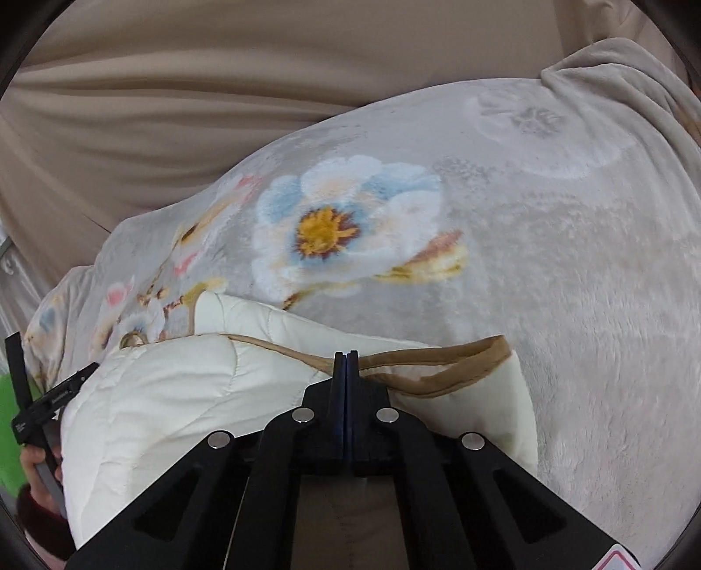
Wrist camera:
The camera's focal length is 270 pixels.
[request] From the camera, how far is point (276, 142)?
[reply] 342 mm from the camera.
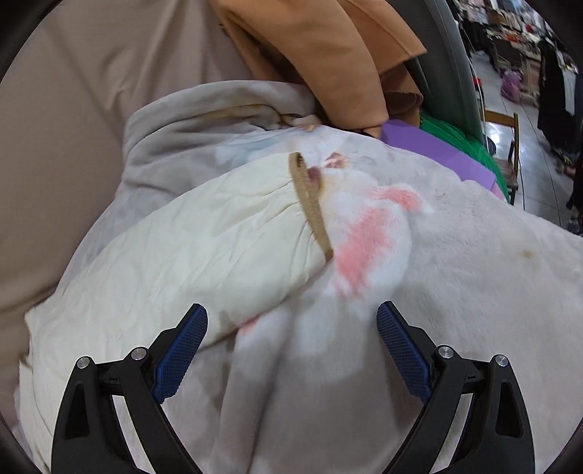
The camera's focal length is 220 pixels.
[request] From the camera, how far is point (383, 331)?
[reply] 97 mm from the camera.
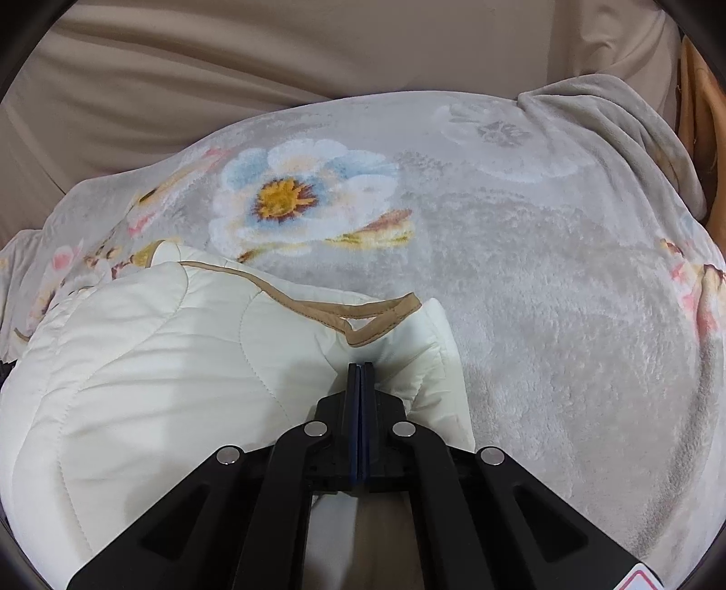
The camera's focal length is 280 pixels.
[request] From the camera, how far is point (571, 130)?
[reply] 240 mm from the camera.
